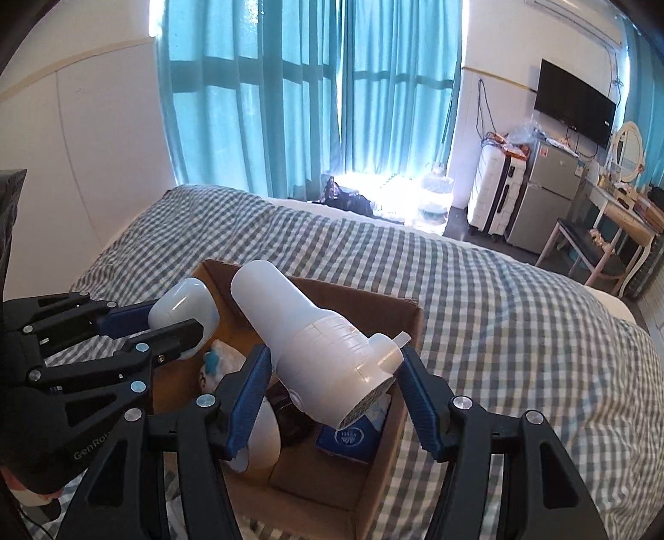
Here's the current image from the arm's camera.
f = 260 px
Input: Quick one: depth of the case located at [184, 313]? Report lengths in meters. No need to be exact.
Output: Approximately 0.14 meters
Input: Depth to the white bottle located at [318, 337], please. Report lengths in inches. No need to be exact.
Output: Approximately 4 inches
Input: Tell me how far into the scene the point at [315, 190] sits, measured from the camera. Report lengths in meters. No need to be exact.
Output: Approximately 1.81 meters
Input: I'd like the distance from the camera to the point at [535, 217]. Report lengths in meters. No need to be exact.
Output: Approximately 1.35 meters
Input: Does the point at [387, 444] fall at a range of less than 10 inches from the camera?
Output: Yes
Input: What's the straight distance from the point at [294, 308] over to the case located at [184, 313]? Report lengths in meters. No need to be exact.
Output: Approximately 0.07 meters
